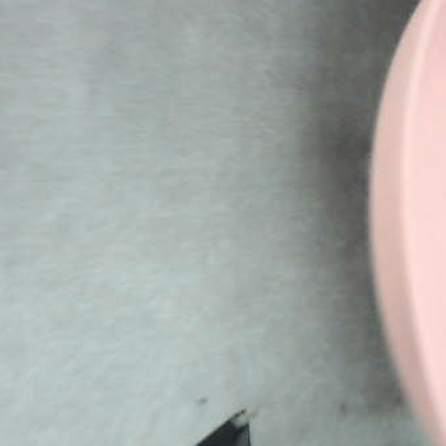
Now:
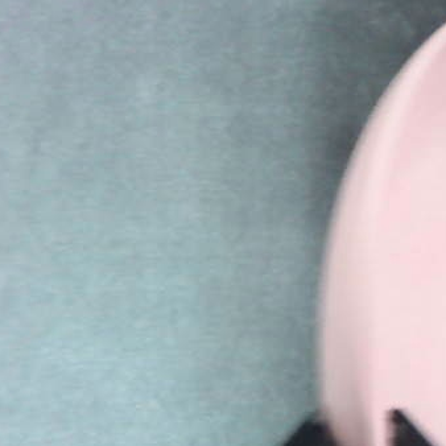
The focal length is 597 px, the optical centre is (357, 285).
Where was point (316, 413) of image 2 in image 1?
[343, 326]
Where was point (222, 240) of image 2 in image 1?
[260, 171]
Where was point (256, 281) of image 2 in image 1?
[290, 208]
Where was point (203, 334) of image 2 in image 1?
[243, 255]
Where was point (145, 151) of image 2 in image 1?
[192, 91]
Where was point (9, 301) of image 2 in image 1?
[68, 225]
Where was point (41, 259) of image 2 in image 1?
[97, 188]
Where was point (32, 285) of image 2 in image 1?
[88, 211]
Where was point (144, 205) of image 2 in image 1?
[190, 139]
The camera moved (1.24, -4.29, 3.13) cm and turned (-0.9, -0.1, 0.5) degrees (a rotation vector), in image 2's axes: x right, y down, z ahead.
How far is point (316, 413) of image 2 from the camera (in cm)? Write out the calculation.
Same point in image 1: (343, 326)
Lens distortion: small
Without the rotation = (343, 326) rotated by (0.9, 0.1, -0.5) degrees = (344, 317)
Shift in y = 317 - 413 = -96 px
Pixels from centre = 317 - 285 = 32 px
Depth = (focal length * move down - pixels from centre * move ahead) / shift = (597 * (-4.29) - 32 * 3.13) / (-96) = (-2561.13 - 100.16) / (-96) = -2661.29 / (-96) = 27.7 cm
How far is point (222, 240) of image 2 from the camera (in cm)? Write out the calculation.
Same point in image 1: (260, 171)
Lens distortion: small
Without the rotation = (260, 171) rotated by (0.9, 0.1, -0.5) degrees = (260, 162)
Shift in y = 162 - 240 = -78 px
Pixels from centre = 162 - 285 = -123 px
Depth = (focal length * move down - pixels from centre * move ahead) / shift = (597 * (-4.29) - (-123) * 3.13) / (-78) = (-2561.13 - (-384.99)) / (-78) = -2176.14 / (-78) = 27.9 cm
